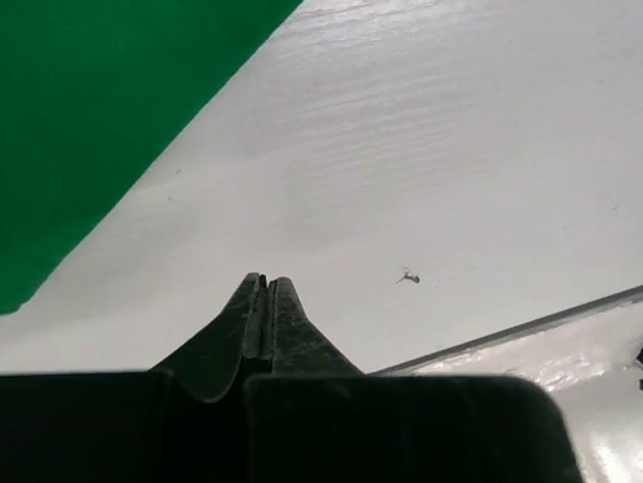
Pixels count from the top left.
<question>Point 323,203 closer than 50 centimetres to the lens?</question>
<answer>Yes.</answer>
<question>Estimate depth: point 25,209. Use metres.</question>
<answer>0.156 metres.</answer>
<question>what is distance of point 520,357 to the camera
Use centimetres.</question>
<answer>33.0 centimetres.</answer>
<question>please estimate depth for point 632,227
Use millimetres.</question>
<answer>285 millimetres.</answer>
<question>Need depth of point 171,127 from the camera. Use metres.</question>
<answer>0.158 metres.</answer>
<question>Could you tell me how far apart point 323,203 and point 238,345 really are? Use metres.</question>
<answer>0.117 metres.</answer>
